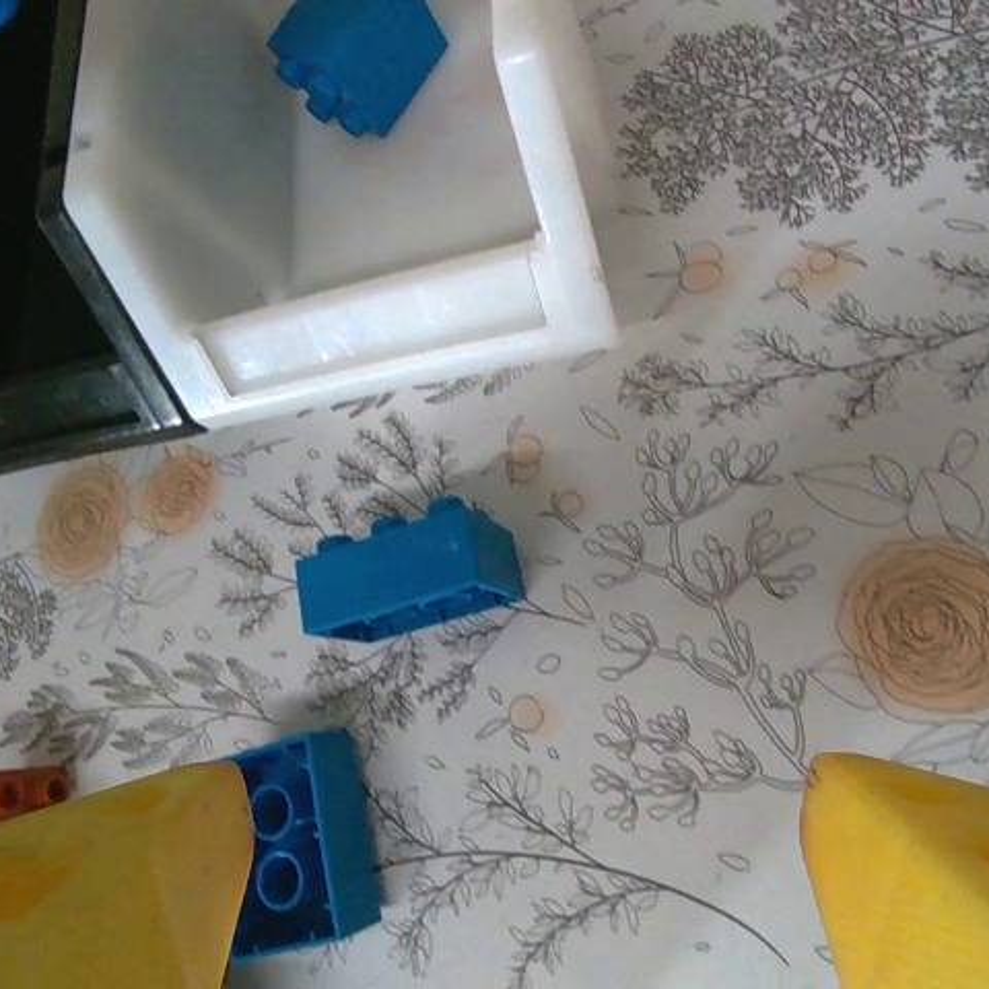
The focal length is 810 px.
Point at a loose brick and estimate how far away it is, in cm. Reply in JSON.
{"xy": [408, 571], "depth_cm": 18.9}
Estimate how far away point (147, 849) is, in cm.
7.0
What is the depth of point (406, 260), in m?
0.247
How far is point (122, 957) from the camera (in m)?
0.065
